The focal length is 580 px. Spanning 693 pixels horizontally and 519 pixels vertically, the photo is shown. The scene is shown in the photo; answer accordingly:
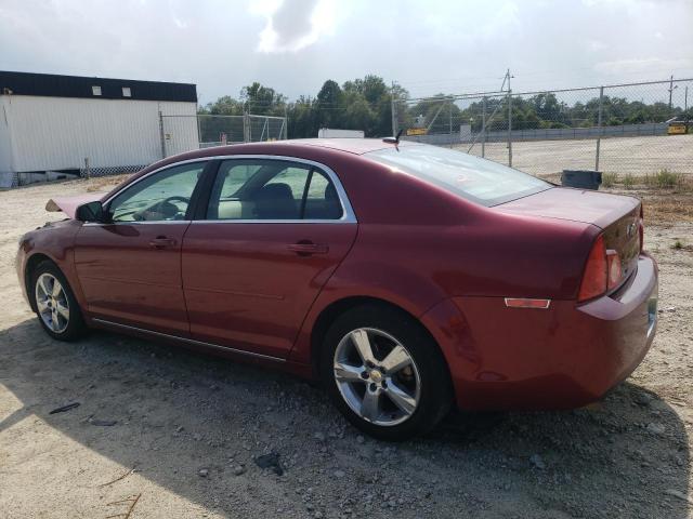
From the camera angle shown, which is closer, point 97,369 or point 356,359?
point 356,359

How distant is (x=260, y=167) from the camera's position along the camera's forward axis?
3.59 meters

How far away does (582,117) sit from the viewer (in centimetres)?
1446

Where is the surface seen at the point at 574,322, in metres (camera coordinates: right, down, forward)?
(0.97, 0.27, 2.48)

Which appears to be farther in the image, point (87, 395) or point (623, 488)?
point (87, 395)

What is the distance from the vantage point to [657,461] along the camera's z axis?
9.22ft

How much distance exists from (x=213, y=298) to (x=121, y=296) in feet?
3.31

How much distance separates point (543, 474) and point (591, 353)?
698 millimetres

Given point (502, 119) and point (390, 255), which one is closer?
point (390, 255)

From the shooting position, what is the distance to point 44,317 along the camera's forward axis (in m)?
4.95

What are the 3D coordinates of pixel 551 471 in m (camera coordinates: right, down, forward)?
(0.99, 1.02, 2.80)

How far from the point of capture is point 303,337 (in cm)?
325

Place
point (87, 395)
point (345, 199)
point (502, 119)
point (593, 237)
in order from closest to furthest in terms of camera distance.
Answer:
point (593, 237) → point (345, 199) → point (87, 395) → point (502, 119)

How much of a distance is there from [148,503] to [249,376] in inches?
54.7

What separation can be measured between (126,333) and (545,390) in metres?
3.07

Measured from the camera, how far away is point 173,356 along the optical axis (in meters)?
4.50

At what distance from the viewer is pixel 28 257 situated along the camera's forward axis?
4.94 m

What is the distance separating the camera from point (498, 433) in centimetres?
317

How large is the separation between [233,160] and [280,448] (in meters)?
1.78

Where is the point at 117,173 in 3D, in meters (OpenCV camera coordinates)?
(-10.34, -3.89, 26.28)

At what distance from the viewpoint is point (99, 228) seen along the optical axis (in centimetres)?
432

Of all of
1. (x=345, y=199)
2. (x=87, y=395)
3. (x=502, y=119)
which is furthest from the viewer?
(x=502, y=119)

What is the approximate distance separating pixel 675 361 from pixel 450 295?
2078 mm
